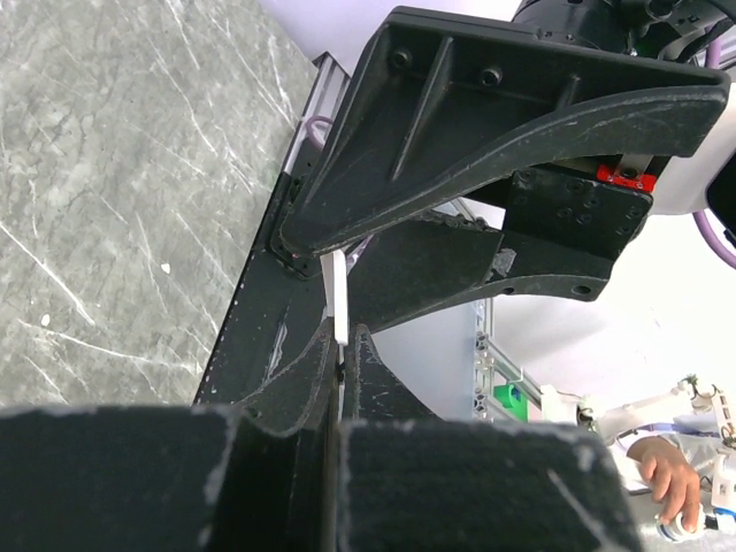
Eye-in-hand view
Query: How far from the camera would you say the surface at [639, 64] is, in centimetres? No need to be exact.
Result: 12
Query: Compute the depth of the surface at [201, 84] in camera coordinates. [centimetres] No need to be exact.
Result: 50
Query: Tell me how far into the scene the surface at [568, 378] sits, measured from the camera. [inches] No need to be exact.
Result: 53
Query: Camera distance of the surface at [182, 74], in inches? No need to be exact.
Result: 19
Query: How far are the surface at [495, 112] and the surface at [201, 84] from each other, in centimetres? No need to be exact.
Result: 46
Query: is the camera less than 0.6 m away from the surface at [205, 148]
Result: Yes.
